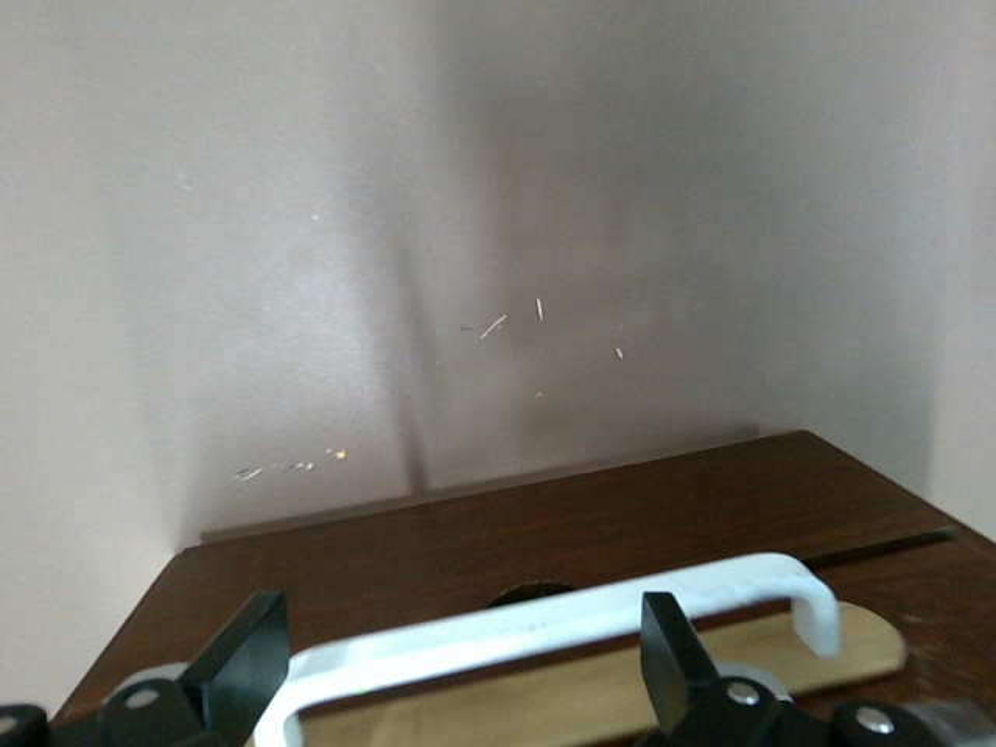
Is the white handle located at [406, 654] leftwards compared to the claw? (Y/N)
Y.
